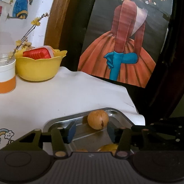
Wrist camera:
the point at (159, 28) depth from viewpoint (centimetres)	57.9
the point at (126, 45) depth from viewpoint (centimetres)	65.6
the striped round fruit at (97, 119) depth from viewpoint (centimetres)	20.3
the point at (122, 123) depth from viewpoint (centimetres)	25.1
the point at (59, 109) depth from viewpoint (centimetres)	25.7
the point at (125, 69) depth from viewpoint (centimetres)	75.0
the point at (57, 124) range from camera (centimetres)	20.1
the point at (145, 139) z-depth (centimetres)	7.5
